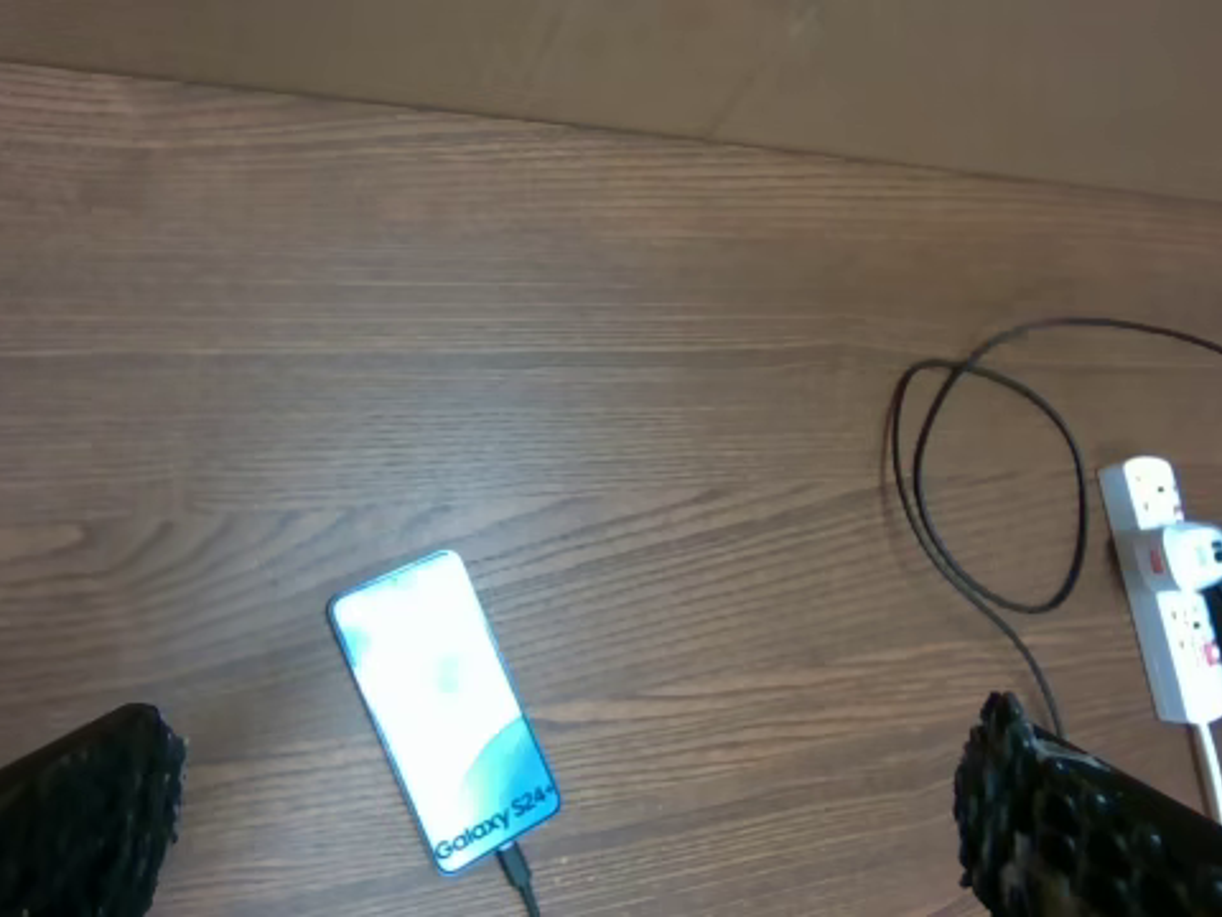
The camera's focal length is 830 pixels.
<question>How wide does the hand have to open to take the phone?</question>
<answer>72 mm</answer>
<question>What size is the phone along its longest edge?</question>
<answer>157 mm</answer>
